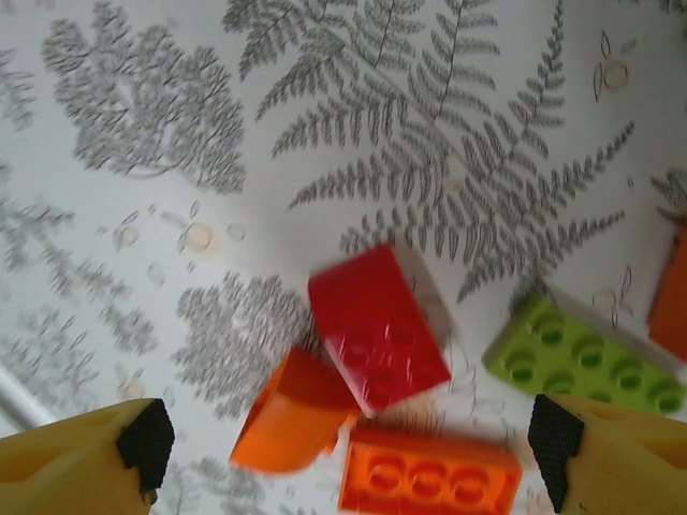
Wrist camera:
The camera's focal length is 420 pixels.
To spot the green brick at <580, 359> near the beginning of an edge-to-edge sweep of the photo, should the sweep begin at the right or left edge?
right
Splitting the picture with one vertical line so the red brick at <378, 327> and the green brick at <580, 359> land on different sides, which side gets the red brick at <378, 327>: right or left?
left
